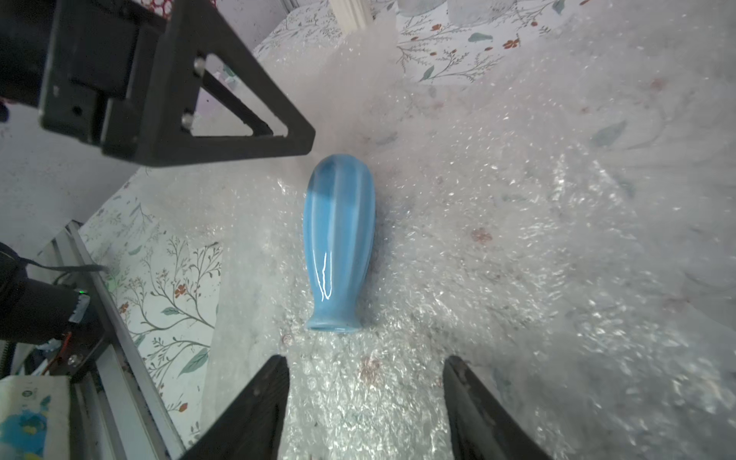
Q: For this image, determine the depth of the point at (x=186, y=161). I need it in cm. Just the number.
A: 11.6
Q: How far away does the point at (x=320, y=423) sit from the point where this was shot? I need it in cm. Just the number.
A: 17.6
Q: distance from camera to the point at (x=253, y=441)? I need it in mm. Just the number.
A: 73
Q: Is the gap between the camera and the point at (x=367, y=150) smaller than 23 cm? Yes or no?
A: no
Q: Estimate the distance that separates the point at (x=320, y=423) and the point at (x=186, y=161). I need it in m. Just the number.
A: 0.171
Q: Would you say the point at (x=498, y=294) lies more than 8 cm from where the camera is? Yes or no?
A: yes
